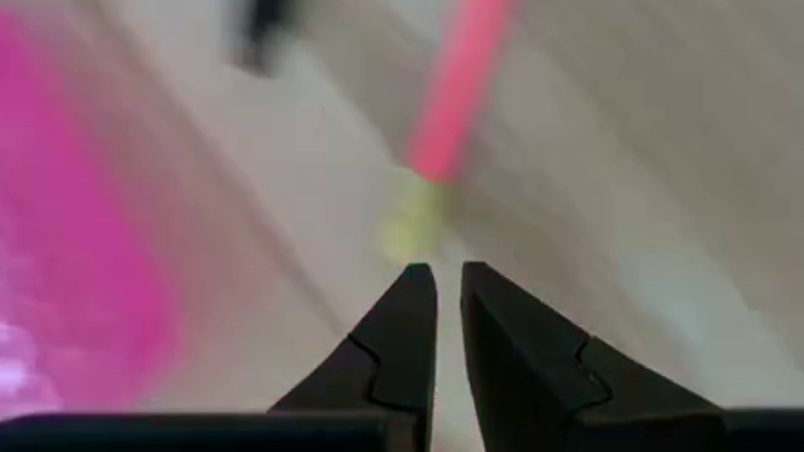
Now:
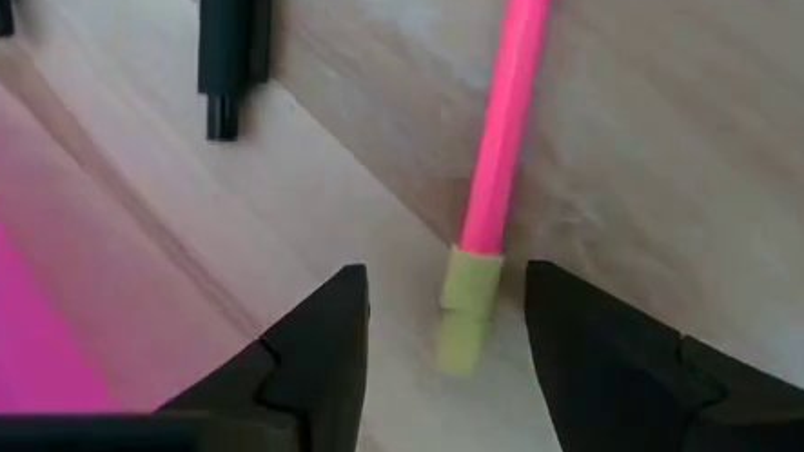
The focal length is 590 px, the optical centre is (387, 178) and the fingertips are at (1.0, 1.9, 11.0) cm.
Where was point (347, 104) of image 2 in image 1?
[350, 58]
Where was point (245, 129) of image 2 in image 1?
[268, 62]
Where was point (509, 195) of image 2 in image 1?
[458, 143]
